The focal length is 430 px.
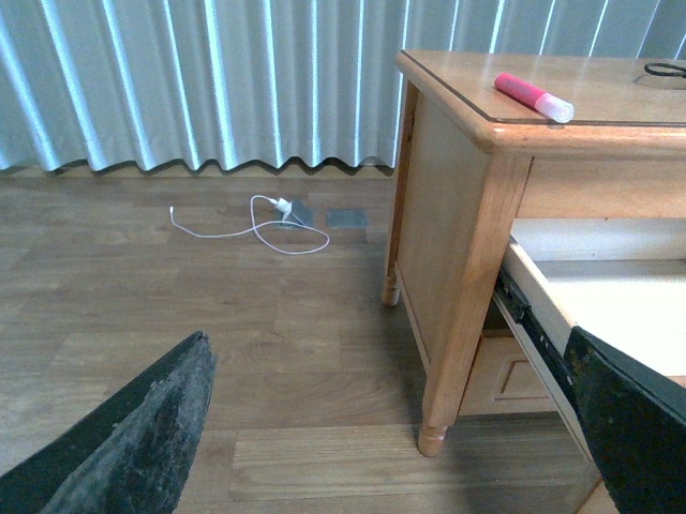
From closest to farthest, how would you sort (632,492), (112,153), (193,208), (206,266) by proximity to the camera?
(632,492) → (206,266) → (193,208) → (112,153)

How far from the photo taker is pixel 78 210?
4.280ft

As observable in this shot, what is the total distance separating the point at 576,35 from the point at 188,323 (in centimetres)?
135.7

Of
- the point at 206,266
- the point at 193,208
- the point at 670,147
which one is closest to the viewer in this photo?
the point at 670,147

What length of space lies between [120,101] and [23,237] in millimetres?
534

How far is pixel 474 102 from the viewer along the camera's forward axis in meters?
0.39

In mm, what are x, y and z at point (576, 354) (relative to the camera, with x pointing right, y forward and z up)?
(53, 95, -21)

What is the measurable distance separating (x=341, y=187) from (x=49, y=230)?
0.89 metres

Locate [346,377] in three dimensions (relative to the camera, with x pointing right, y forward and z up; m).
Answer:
(0.008, 0.789, -0.211)

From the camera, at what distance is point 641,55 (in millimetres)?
1288

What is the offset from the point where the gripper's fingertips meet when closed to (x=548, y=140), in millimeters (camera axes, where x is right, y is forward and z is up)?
(158, 244, 121)

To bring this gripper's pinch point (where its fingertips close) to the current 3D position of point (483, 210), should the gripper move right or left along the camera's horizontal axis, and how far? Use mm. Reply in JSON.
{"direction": "right", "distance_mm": 121}

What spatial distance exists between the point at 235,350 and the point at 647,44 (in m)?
1.46

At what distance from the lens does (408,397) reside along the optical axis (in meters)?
0.75

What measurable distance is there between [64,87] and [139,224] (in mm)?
544

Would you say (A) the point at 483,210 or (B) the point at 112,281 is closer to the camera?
(A) the point at 483,210

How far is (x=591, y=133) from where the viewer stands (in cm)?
34.8

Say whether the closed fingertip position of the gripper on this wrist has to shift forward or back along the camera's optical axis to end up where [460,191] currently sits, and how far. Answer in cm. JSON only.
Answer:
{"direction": "forward", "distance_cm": 35.3}

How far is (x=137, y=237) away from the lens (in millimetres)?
1182

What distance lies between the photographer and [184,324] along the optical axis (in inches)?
35.22

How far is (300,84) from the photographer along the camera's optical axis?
1.43 metres

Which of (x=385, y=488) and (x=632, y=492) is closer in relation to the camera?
(x=632, y=492)

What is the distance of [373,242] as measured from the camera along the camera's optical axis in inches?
47.08

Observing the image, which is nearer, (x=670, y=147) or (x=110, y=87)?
(x=670, y=147)

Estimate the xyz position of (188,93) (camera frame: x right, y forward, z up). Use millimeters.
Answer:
(-512, 1407, 562)

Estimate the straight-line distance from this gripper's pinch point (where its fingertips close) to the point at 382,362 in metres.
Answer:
0.74

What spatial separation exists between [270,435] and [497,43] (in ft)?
4.20
